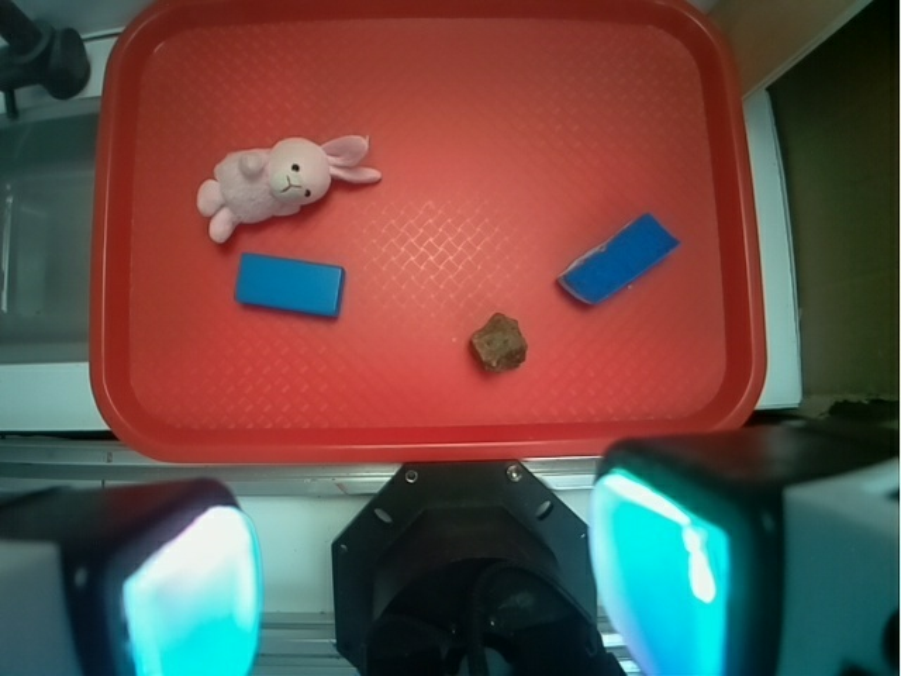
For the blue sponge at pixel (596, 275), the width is 2.7 cm.
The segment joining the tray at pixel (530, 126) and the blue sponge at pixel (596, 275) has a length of 10.6 cm.
